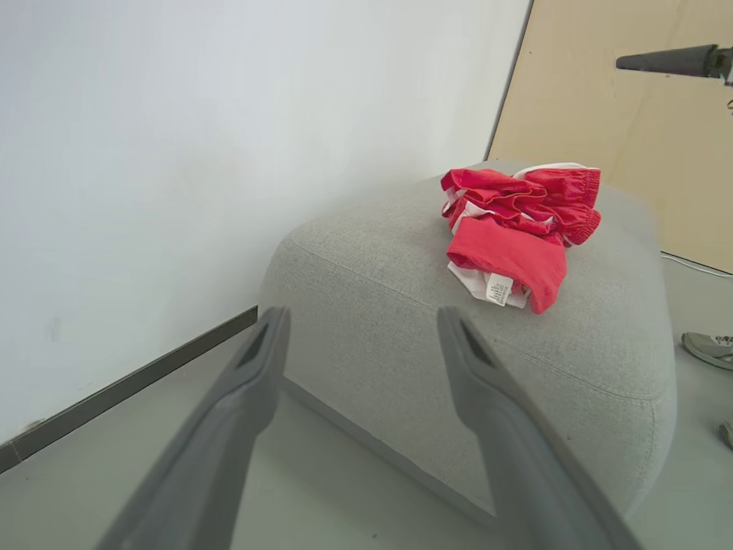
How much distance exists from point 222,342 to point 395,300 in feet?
1.610

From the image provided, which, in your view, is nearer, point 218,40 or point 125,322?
point 218,40

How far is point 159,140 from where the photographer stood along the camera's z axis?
20.11 inches

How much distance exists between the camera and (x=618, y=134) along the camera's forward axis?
1.457m

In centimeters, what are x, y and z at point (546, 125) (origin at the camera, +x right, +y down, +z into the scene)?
(76.9, -63.7, 156.2)

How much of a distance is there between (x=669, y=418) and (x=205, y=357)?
72.1 cm

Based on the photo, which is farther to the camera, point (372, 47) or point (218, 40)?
point (372, 47)

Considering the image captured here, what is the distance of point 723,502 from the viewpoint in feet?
2.006

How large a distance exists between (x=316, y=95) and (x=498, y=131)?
3.985ft

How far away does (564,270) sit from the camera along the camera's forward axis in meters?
0.418

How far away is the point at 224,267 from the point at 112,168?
0.899 ft

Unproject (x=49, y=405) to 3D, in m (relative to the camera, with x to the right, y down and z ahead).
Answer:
(-0.454, 0.187, 0.529)

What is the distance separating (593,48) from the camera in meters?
1.381

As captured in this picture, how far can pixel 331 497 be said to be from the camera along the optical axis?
0.539 m

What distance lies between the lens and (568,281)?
17.62 inches

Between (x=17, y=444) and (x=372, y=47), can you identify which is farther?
(x=372, y=47)

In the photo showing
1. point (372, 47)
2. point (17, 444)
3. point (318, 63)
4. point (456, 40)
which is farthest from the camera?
point (456, 40)

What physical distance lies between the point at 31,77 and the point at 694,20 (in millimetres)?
1846

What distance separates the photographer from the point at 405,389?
439mm

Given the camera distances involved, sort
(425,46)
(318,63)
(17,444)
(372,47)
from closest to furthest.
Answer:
(17,444) → (318,63) → (372,47) → (425,46)

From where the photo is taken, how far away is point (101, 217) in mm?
490

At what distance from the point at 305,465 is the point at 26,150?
0.539 metres

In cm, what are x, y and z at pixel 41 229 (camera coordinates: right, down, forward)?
(-38.8, -5.4, 43.8)
